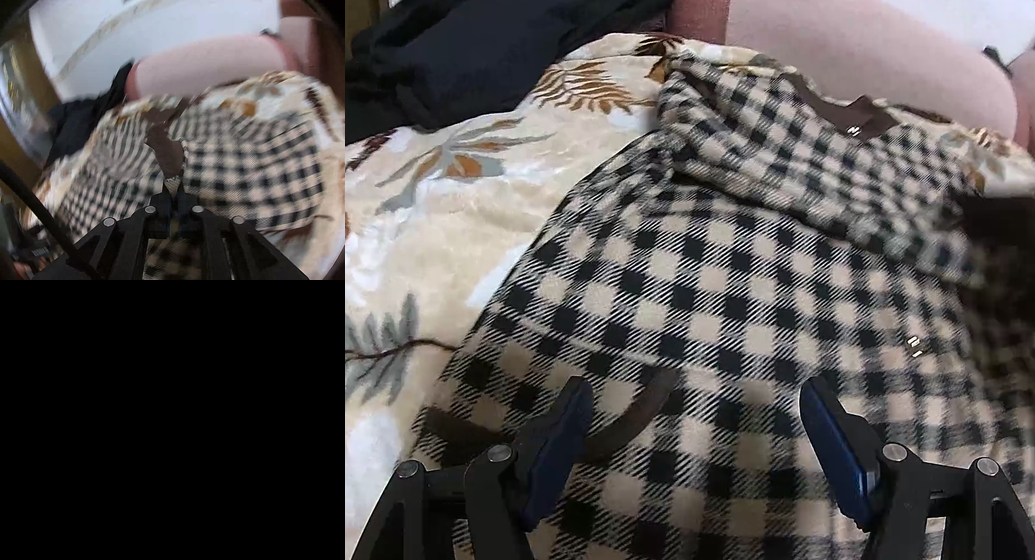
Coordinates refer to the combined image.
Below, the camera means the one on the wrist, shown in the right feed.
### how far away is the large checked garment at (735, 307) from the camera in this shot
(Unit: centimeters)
16.9 centimeters

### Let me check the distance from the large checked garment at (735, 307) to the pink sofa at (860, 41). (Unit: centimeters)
53.9 centimeters

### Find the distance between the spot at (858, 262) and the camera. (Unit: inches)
8.0 inches

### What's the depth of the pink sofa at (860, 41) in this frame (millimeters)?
421 millimeters

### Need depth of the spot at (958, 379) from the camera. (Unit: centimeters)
14.8 centimeters

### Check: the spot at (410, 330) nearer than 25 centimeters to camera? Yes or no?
Yes

